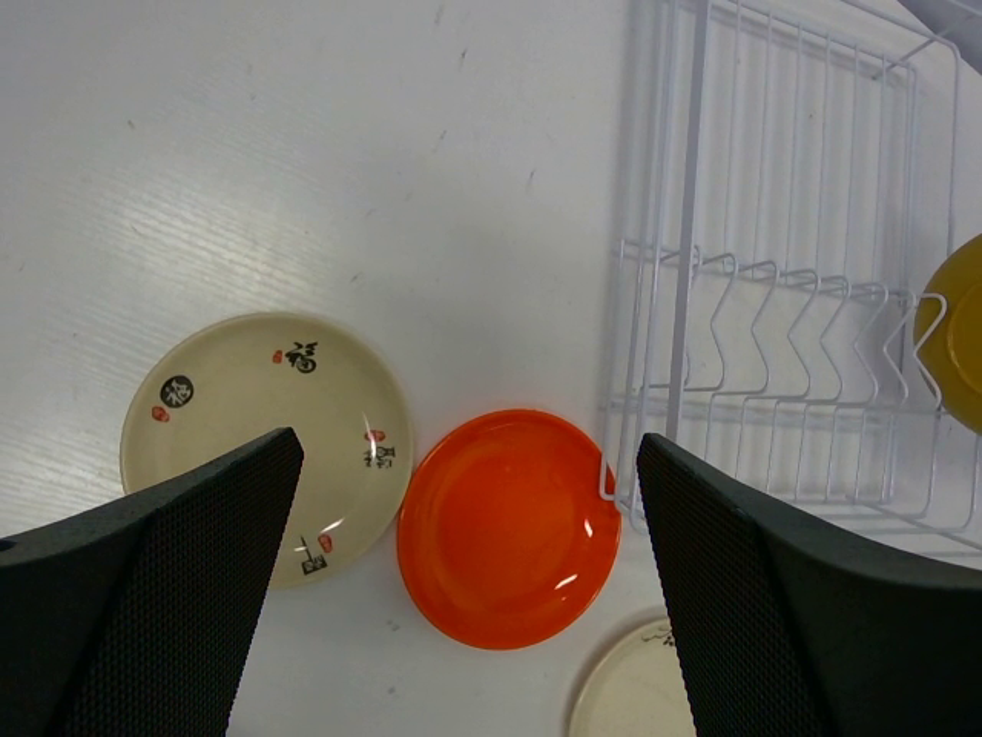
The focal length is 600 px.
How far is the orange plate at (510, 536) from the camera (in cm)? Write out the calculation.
Physical size ≈ 14.8 cm
Edges: (472, 420), (540, 641)
Size in the image = √((540 - 472)² + (641 - 420)²) = 231 px
Depth = focal length × physical size / size in the image = 600 × 14.8 / 231 = 38.4 cm
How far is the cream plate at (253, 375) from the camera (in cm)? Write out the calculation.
Physical size ≈ 15.0 cm
Edges: (160, 363), (394, 512)
Size in the image = √((394 - 160)² + (512 - 363)²) = 277 px
Depth = focal length × physical size / size in the image = 600 × 15.0 / 277 = 32.5 cm
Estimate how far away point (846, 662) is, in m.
0.063
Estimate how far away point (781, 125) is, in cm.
46.2
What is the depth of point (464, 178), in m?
0.376
